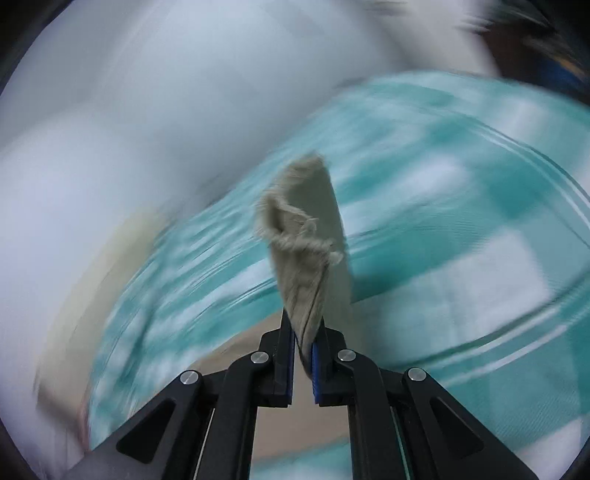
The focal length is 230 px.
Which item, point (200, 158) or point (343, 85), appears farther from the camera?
point (200, 158)

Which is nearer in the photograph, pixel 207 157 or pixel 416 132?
pixel 416 132

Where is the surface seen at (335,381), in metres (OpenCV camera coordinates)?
(0.013, 0.044, 0.069)

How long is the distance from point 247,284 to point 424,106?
0.579 metres

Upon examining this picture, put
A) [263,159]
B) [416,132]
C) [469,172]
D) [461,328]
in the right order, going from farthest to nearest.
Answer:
[263,159], [416,132], [469,172], [461,328]

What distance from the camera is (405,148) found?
0.352 metres

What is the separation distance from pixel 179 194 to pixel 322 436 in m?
2.354

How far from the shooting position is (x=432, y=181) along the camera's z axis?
26.0cm

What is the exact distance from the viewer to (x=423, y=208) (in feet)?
0.819

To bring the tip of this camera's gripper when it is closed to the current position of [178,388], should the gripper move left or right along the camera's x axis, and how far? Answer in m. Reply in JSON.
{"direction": "left", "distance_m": 0.041}

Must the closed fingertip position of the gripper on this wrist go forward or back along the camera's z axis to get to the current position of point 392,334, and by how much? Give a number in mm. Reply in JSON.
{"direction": "forward", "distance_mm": 61}

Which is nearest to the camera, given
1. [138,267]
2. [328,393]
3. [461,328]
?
[328,393]

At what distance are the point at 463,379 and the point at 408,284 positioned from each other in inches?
4.45

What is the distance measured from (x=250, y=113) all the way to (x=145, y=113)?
1099mm

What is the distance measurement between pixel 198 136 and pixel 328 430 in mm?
2352

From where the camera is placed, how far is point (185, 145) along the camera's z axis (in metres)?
1.916

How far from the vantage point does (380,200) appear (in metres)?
0.321

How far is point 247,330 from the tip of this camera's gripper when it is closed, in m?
0.254

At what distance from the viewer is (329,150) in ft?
2.083

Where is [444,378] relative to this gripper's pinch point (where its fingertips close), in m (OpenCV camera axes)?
(0.113, 0.060, 0.001)

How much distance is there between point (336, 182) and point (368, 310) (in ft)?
1.030

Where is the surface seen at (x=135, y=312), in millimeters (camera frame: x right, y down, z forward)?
(-731, 265, 804)

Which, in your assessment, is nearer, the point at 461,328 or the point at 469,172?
the point at 461,328

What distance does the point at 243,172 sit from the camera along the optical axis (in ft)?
6.858

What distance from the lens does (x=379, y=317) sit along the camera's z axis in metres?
0.212

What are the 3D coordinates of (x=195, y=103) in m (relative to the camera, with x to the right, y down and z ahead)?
(-0.948, -1.388, 1.605)

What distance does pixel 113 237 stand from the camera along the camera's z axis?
3.801 ft
